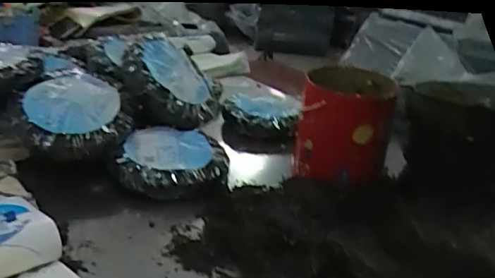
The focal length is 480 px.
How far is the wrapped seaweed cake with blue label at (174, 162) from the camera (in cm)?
84.7
